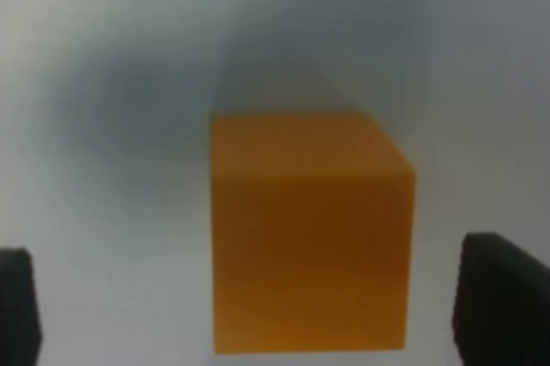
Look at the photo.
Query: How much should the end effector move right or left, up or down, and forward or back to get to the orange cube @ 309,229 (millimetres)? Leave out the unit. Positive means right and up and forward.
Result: +14, +3, +11
